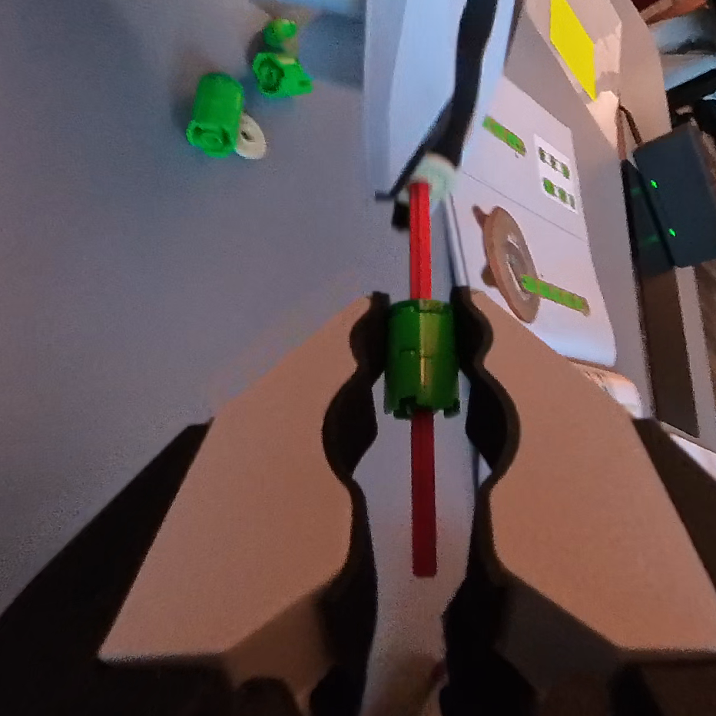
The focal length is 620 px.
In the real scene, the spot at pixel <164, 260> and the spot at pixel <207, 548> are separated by 14.3 cm, point to point.
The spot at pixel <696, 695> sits 5.6 cm from the camera.
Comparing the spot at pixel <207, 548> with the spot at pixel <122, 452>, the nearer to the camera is the spot at pixel <207, 548>.
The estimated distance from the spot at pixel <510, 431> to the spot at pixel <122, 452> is 12.6 cm.
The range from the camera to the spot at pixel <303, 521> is 8.0 cm.
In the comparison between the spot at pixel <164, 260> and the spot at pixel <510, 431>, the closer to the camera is the spot at pixel <510, 431>.
